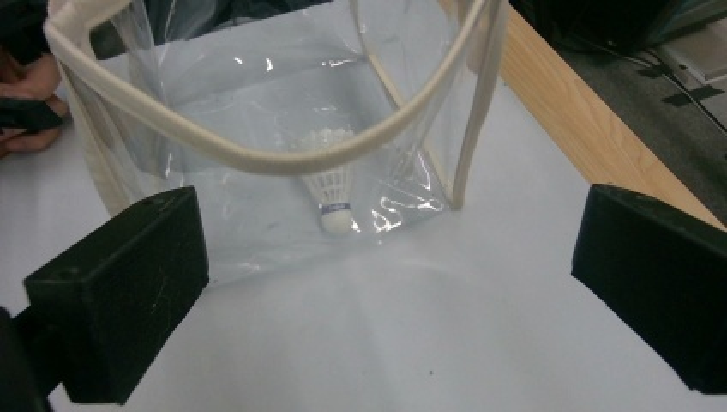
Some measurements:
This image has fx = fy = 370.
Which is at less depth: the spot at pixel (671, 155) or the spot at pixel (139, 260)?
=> the spot at pixel (139, 260)
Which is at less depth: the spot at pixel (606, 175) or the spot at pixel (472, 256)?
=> the spot at pixel (472, 256)
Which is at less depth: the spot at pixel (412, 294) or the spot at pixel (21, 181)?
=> the spot at pixel (412, 294)
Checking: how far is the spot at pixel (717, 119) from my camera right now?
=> about 1183 millimetres
